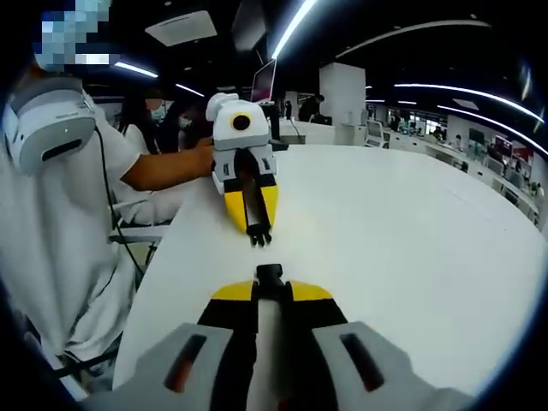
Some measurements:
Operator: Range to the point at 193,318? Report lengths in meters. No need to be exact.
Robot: 0.10 meters
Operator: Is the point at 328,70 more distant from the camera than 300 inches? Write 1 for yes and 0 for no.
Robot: 0
